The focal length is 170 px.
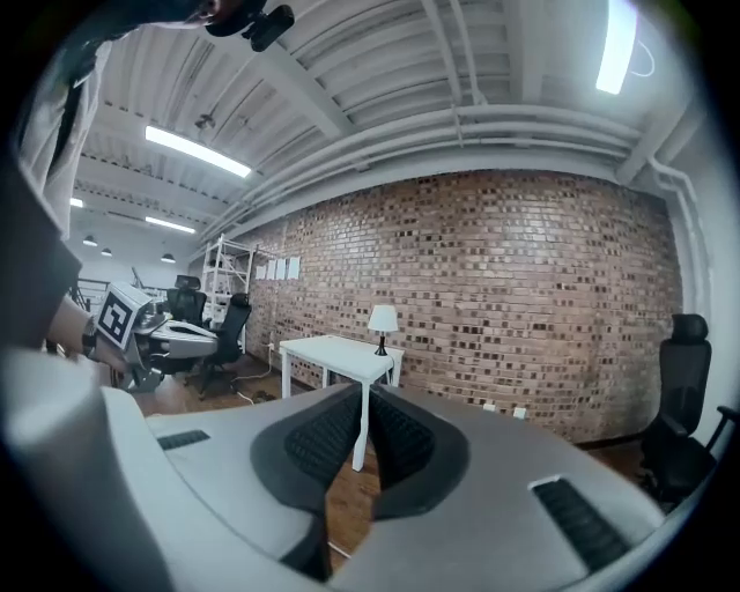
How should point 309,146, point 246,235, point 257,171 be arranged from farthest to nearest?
1. point 246,235
2. point 257,171
3. point 309,146

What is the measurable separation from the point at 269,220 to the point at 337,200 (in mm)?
1379

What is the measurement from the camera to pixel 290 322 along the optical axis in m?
1.97

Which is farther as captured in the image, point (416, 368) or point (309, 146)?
point (309, 146)

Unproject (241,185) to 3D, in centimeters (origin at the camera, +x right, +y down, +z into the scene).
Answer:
(-200.1, -168.3, 206.3)

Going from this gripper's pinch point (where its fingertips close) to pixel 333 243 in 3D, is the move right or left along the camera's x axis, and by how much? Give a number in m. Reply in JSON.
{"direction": "left", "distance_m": 0.379}

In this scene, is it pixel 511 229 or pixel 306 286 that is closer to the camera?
pixel 511 229

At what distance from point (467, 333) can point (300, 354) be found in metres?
1.19

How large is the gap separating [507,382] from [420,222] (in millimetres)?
1401

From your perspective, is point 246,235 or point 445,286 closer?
point 445,286

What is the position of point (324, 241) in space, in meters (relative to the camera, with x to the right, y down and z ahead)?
(-0.504, -0.582, 1.828)

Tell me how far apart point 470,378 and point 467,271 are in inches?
31.12

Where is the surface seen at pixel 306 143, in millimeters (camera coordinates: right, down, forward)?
(-717, -1704, 1542)

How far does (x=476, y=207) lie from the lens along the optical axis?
1161 mm

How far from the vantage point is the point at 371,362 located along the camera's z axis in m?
1.02

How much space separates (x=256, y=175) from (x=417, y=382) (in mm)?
3254

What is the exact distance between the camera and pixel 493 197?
1.10 meters

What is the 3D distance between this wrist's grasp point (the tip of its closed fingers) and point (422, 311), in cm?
127.3

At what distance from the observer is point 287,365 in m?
1.18

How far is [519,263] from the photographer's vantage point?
1003mm

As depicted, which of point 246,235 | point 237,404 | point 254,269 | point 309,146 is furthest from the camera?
point 246,235

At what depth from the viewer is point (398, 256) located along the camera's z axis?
143.6 cm

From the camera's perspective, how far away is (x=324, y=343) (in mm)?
1318

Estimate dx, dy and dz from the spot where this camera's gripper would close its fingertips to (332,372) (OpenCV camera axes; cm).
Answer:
(-37.3, 73.8, 152.8)

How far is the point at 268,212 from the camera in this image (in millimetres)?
2484

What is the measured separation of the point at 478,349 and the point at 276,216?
9.751 feet

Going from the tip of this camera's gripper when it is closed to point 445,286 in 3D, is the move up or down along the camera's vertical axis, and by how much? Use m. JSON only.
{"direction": "up", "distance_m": 0.112}
